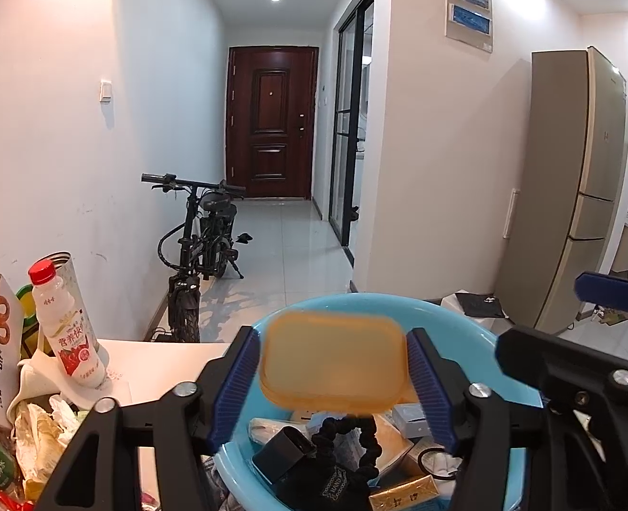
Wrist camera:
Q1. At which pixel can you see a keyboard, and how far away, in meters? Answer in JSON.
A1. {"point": null, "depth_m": null}

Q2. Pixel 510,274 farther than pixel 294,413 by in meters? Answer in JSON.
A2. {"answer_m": 1.27}

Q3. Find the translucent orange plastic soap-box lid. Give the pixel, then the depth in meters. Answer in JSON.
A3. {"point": [331, 360], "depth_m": 0.10}

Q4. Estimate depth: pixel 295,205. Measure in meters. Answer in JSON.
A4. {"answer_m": 3.81}

